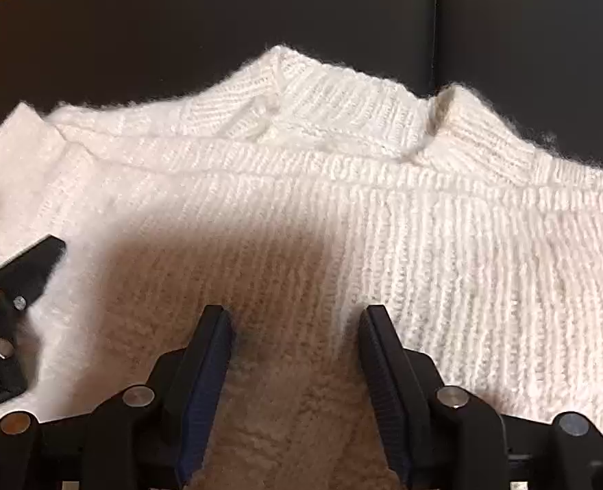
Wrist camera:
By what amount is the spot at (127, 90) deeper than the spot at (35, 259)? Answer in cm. ~10.2 centimeters
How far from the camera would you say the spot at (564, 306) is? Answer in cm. ~11.9 centimeters
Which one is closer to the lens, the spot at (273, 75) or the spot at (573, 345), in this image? the spot at (573, 345)
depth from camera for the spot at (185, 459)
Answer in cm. ~6.9 centimeters
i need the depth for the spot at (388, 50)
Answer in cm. ~23.5 centimeters
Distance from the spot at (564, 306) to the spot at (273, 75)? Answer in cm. ~17.1 centimeters
